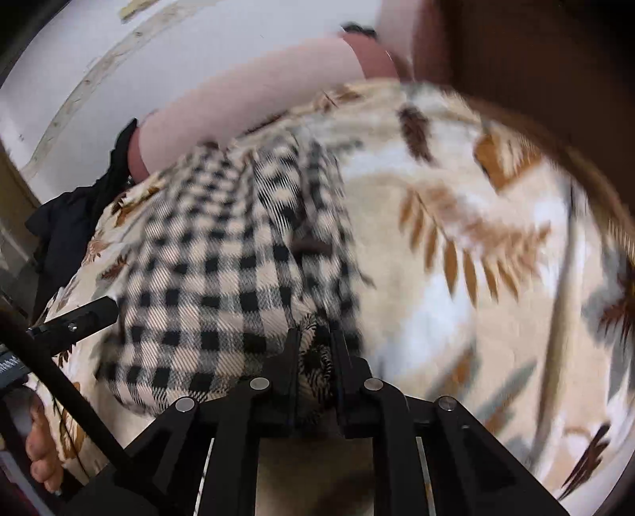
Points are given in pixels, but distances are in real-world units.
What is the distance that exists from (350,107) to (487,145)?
0.989ft

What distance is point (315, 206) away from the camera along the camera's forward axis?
17.6cm

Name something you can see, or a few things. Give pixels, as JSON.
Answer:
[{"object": "pale wall", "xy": [119, 60]}]

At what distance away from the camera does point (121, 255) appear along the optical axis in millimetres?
380

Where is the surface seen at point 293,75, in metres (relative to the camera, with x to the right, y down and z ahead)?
(-0.048, -0.478, 0.448)

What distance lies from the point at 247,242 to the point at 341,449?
0.152m

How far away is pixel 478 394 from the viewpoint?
11.1 cm

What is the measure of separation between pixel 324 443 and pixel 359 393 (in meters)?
0.085

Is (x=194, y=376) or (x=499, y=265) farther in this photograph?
(x=499, y=265)

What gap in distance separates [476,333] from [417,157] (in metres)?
0.243

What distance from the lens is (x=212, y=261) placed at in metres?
0.163

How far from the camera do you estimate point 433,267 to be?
0.580 feet

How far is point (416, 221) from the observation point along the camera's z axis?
20.2 cm

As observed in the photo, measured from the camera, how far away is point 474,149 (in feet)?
0.832

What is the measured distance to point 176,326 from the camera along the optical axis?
0.132 m

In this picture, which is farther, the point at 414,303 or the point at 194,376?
the point at 414,303

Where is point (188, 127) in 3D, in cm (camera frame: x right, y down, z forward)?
(-33.0, -38.5, 49.9)
